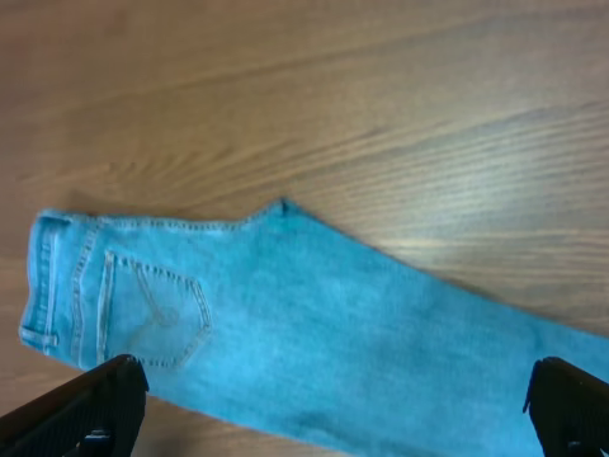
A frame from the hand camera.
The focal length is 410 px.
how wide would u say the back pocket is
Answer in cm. 13.9
